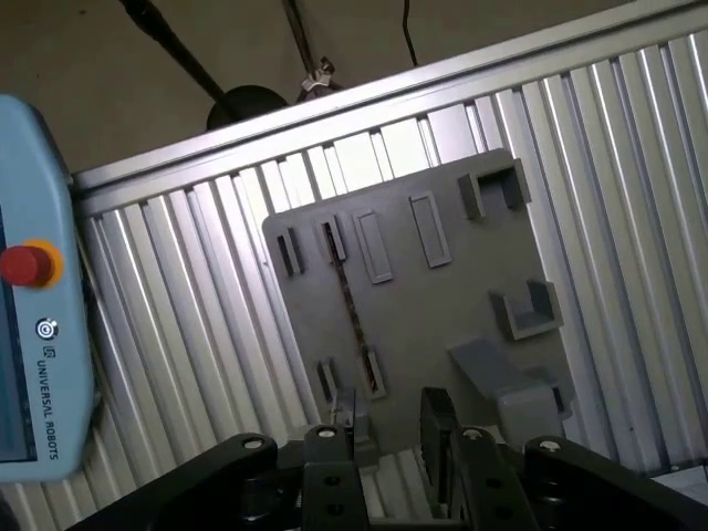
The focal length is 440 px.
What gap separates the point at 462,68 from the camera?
345 mm

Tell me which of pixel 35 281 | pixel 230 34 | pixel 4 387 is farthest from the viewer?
pixel 230 34

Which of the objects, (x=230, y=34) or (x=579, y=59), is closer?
(x=579, y=59)

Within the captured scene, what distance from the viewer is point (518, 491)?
0.09 m

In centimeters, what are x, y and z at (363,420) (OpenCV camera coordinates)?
(0.7, 12.2, 35.4)

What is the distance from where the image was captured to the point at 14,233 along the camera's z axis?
0.32 m

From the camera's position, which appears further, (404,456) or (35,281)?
(404,456)

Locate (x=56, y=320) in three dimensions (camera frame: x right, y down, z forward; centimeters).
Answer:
(-22.4, 3.8, 32.5)

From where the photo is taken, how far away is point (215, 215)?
1.174 ft

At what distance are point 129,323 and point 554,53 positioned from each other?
41.1 cm

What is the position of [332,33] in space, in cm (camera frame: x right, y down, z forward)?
(-5.8, -61.0, 112.0)

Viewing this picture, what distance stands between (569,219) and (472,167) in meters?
0.09

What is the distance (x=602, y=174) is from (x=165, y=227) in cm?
35.9

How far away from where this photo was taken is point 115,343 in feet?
1.20

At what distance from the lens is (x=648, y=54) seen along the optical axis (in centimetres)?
34.3

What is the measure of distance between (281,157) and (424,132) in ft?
0.38

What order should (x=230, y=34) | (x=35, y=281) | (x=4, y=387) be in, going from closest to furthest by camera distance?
(x=35, y=281)
(x=4, y=387)
(x=230, y=34)

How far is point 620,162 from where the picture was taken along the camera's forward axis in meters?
0.35

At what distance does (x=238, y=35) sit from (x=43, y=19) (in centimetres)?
50.3

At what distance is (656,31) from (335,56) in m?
0.91

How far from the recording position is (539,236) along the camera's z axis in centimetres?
35.4

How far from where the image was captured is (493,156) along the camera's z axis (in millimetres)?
345

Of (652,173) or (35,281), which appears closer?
(35,281)
